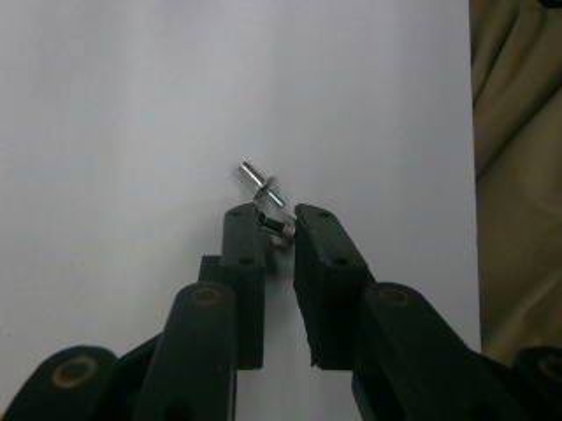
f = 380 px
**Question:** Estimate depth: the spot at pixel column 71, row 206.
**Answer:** about 10.6 cm

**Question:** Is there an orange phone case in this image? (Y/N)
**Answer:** N

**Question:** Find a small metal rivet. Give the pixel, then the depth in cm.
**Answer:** column 280, row 230, 10.2 cm

